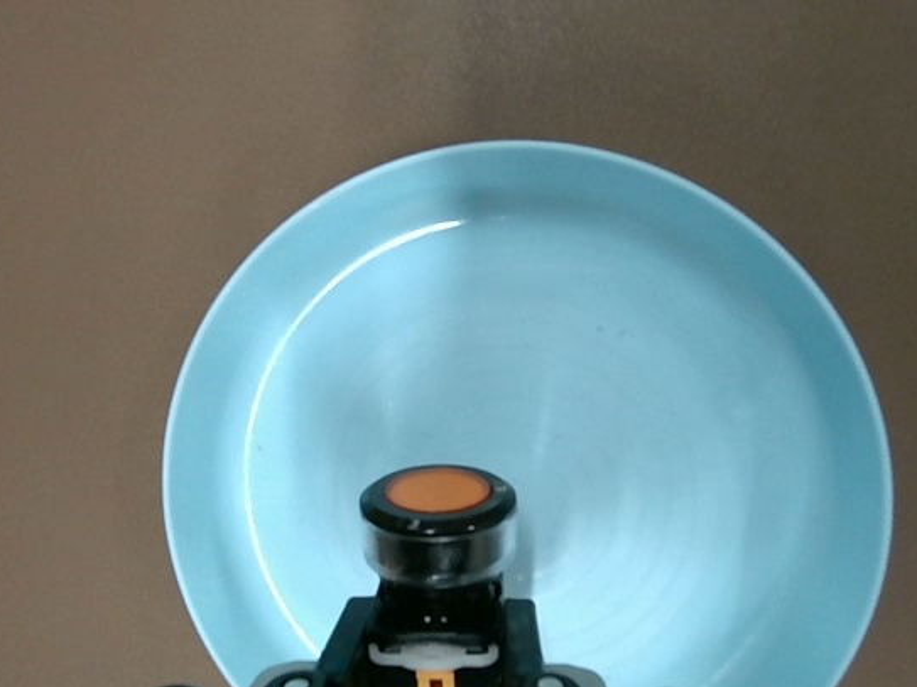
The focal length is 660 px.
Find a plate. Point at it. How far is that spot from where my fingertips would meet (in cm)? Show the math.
Where the fingertips would meet: pixel (438, 659), depth ≈ 16.4 cm
Plate: pixel (551, 316), depth ≈ 16.8 cm
Ahead = object depth - fingertip depth = 16.8 - 16.4 = 0.4 cm
Right of the fingertips ≈ 2.9 cm
Down from the fingertips ≈ -8.7 cm
Total distance = √(ahead² + right² + down²) = √(0.4² + 2.9² + (-8.7)²) = 9.2 cm
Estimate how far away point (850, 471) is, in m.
0.159
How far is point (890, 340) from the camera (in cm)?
16.7
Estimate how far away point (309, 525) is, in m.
0.186
